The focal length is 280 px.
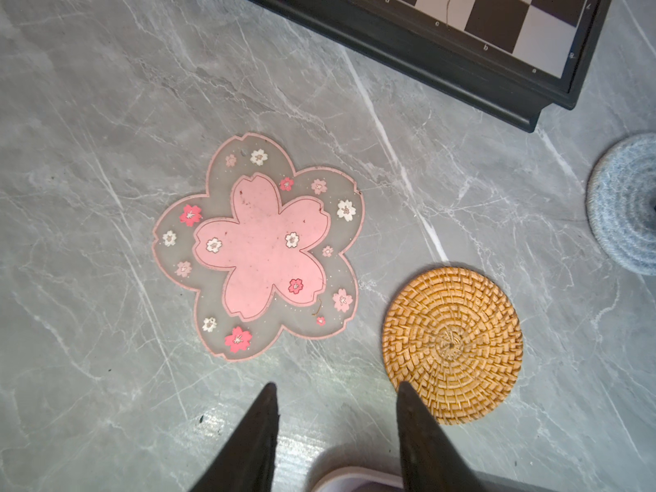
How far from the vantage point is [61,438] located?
0.203 meters

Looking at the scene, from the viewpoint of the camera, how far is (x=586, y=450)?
20.7 centimetres

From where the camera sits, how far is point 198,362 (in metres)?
0.205

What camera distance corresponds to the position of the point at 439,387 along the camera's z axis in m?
0.203

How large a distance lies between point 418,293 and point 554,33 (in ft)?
0.621

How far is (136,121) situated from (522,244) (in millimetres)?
307

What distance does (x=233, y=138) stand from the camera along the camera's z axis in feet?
0.680

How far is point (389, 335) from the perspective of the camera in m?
0.203

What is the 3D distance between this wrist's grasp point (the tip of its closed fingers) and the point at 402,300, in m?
0.122

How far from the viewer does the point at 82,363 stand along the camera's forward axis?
0.669 feet

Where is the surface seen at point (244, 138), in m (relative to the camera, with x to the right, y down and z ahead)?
(-0.062, -0.075, 0.208)

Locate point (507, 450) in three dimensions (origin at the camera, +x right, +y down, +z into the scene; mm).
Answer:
(138, 147, 207)

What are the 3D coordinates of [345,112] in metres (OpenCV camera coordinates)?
(0.014, -0.097, 0.211)

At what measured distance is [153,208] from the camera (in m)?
0.207

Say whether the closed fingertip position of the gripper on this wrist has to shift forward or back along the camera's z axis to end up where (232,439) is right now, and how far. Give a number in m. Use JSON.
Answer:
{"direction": "back", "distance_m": 0.024}

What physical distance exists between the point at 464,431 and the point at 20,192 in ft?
1.198

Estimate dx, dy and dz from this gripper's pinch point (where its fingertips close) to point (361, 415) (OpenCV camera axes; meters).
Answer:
(0.021, 0.069, 0.110)

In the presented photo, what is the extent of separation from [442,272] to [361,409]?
11.4 centimetres

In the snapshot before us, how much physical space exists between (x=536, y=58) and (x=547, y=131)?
61 millimetres

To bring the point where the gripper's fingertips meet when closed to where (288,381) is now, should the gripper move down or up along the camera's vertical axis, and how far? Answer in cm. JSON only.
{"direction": "down", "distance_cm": 4.4}

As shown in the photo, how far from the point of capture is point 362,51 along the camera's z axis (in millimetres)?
210

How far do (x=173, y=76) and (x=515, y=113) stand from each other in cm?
26.3
